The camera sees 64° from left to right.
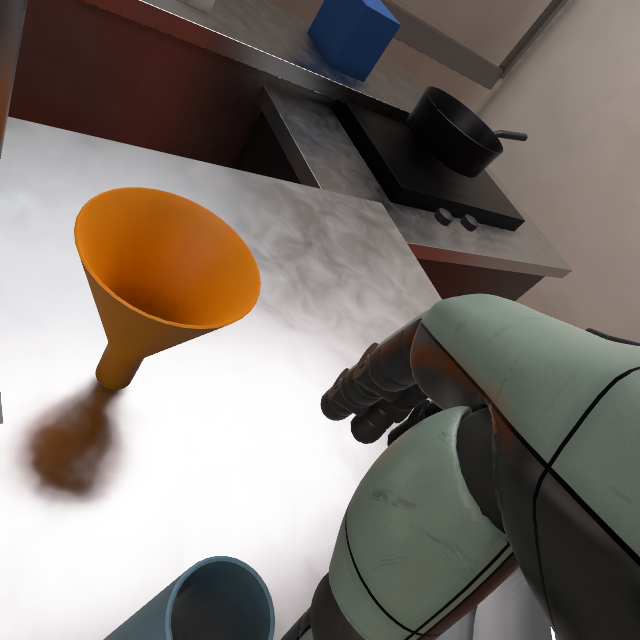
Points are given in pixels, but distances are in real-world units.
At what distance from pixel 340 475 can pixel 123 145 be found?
1.433 ft

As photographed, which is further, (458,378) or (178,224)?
(178,224)

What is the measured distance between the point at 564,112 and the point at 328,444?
269.4 cm

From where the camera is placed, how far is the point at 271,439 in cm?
44.0

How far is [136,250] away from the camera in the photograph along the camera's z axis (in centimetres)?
35.2

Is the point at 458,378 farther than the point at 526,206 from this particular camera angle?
No

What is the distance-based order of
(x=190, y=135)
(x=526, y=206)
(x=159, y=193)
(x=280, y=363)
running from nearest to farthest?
(x=159, y=193), (x=280, y=363), (x=190, y=135), (x=526, y=206)

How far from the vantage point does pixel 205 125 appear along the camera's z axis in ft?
3.99

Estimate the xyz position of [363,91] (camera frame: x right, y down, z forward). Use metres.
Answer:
(0.111, -0.581, 1.292)

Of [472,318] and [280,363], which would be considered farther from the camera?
[280,363]

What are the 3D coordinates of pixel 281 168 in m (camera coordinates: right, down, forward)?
(-0.089, -0.351, 1.177)

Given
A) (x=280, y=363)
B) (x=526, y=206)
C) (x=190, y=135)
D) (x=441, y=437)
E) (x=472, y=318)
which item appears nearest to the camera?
(x=441, y=437)

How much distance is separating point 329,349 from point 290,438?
132mm

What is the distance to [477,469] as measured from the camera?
0.08m

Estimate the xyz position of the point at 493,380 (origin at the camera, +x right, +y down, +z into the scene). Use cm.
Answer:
(3.0, 1.1, 8.9)

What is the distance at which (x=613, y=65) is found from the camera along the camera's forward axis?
239.5 centimetres

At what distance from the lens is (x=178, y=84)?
110.7 centimetres

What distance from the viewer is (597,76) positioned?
2449 millimetres

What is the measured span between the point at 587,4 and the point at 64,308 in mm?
2996

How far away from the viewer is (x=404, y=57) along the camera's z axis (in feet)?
8.01

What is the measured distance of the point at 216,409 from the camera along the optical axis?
0.43m

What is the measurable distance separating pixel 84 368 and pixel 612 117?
2728 mm

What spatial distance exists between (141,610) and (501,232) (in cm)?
140.7
